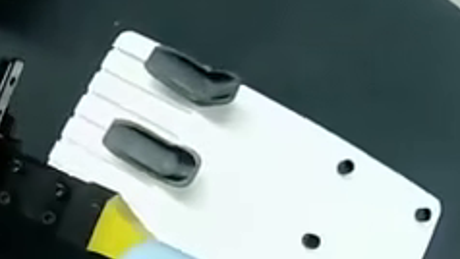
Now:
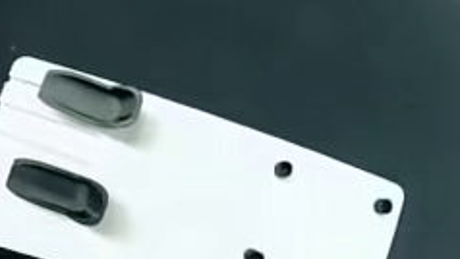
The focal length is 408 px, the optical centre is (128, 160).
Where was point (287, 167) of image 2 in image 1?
[349, 165]
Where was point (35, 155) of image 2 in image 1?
[133, 119]
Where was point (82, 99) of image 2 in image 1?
[183, 76]
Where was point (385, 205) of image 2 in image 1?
[425, 214]
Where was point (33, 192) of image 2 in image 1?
[129, 151]
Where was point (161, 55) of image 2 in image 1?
[252, 51]
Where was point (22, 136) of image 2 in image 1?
[119, 101]
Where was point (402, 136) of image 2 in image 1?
[446, 157]
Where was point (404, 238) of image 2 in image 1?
[437, 248]
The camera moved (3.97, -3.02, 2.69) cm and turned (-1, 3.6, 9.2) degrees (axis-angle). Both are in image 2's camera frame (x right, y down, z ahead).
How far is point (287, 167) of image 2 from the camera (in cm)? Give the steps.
Same point in image 1: (349, 165)
Lens distortion: too large to triangulate
Depth by eye: about 25.1 cm
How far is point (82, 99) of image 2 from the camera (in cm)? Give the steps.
Same point in image 1: (183, 76)
Lens distortion: small
Without the rotation = (183, 76) rotated by (1, -3.6, -9.2) degrees = (143, 63)
Disparity in x = 143 - 82 = 61 px
Pixels from centre = 143 - 128 = 15 px
Depth = (focal length * move right - pixels from centre * move ahead) / disparity = (408 * 3.97 - 15 * 2.69) / 61 = (1619.76 - 40.35) / 61 = 1579.41 / 61 = 25.9 cm
